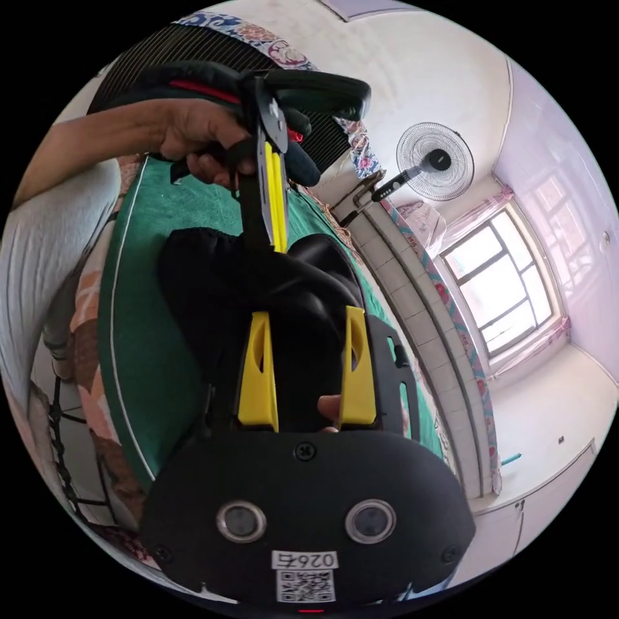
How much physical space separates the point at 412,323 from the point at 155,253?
175.5cm

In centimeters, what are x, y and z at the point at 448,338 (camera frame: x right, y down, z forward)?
(125.1, 21.5, 129.9)

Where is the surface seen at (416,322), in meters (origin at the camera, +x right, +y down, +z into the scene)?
(0.988, 0.073, 1.461)

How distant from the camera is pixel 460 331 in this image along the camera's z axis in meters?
1.225

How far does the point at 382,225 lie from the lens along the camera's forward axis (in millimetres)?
1486

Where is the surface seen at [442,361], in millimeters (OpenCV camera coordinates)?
(1240, 439, 1350)

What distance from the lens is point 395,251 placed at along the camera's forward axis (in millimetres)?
1466

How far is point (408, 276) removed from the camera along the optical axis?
1.440 metres

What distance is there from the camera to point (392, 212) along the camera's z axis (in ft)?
4.614

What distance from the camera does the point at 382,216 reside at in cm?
146.6

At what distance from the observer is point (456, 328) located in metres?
1.246

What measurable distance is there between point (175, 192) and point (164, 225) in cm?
11.7

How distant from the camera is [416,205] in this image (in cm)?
206.2

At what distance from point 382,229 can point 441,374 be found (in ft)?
4.901

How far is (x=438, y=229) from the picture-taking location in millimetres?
2021
